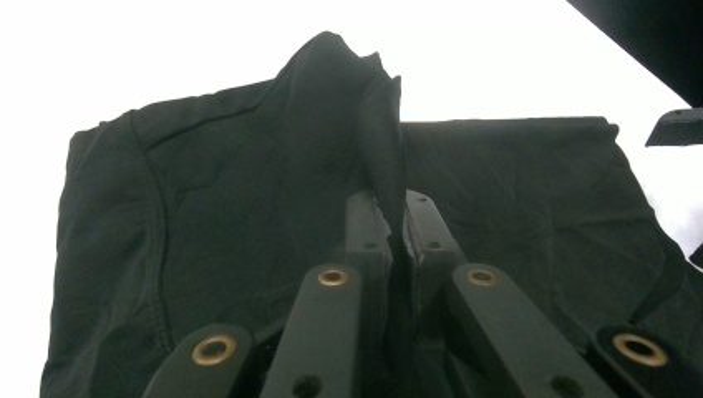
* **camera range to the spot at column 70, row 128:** 17.5 cm
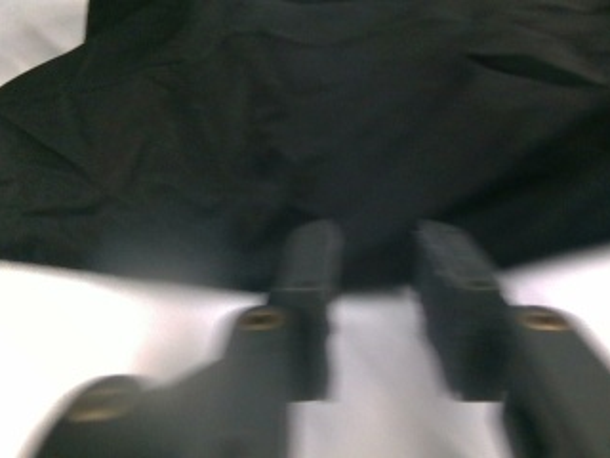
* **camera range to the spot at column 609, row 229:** 12.1 cm
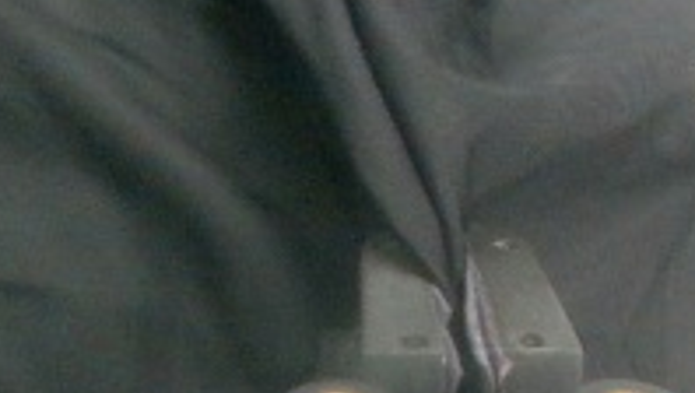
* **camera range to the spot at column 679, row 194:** 18.0 cm
